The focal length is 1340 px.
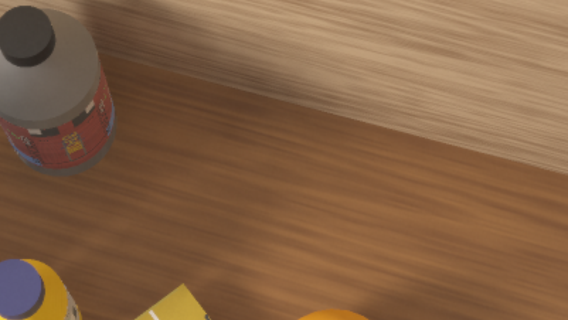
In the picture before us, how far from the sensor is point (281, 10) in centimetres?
70.7

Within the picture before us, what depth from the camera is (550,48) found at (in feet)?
2.181

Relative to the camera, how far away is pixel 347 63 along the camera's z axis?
0.749m

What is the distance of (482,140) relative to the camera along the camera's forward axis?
2.637ft

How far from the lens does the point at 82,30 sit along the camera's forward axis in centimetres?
73.3

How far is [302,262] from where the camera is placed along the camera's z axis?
79.9 cm
